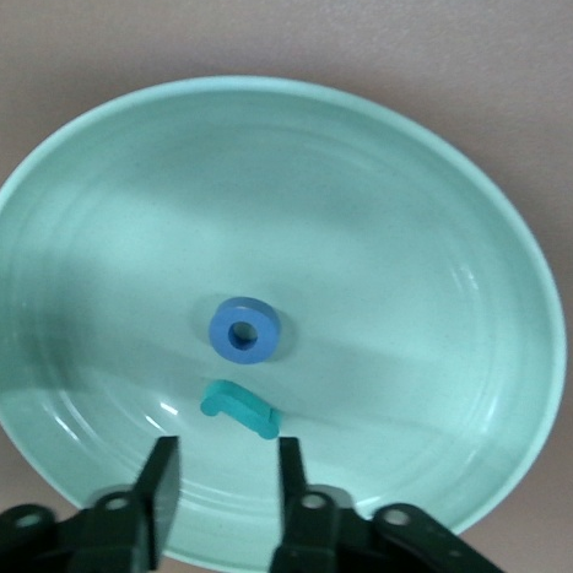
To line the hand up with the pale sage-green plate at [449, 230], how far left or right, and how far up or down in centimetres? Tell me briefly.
Move 6.8 centimetres to the right and 8.0 centimetres up.

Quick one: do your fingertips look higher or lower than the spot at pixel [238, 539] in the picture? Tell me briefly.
The fingertips are higher in the picture.

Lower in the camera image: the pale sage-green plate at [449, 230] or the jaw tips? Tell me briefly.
The jaw tips are lower in the camera image.

